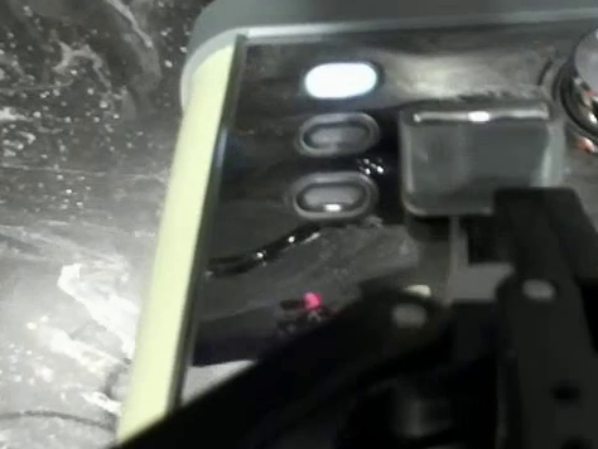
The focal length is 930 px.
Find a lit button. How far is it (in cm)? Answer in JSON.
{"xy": [342, 81], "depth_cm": 21.3}
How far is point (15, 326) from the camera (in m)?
0.384
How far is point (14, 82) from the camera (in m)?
0.278
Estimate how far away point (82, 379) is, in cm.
41.5
